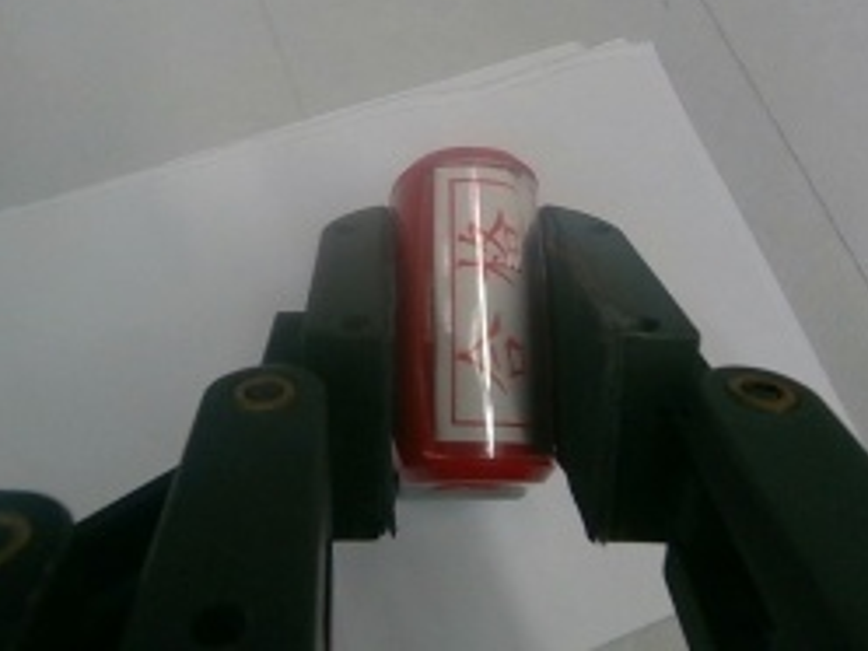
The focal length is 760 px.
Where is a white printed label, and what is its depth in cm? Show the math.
Position in the image: (484, 194)
Opposite edges: (484, 169), (484, 442)
Span in pixels = 442 - 169 = 273 px
Physical span ≈ 3.5 cm
Distance = focal length × physical span / span in pixels = 760 × 3.5 / 273 = 9.7 cm
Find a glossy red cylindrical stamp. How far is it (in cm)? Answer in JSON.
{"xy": [467, 428], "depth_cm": 8.7}
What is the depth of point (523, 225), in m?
0.098
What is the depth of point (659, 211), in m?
0.149
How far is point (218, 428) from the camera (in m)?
0.065
